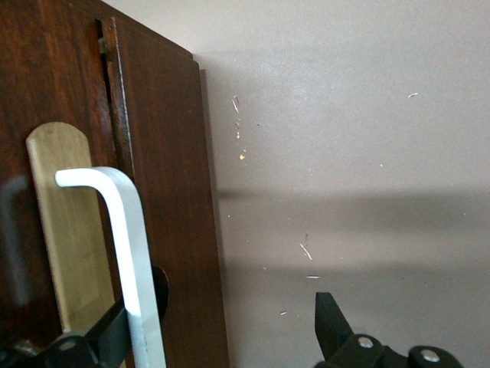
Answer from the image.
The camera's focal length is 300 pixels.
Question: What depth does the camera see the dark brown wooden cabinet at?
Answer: 171 millimetres

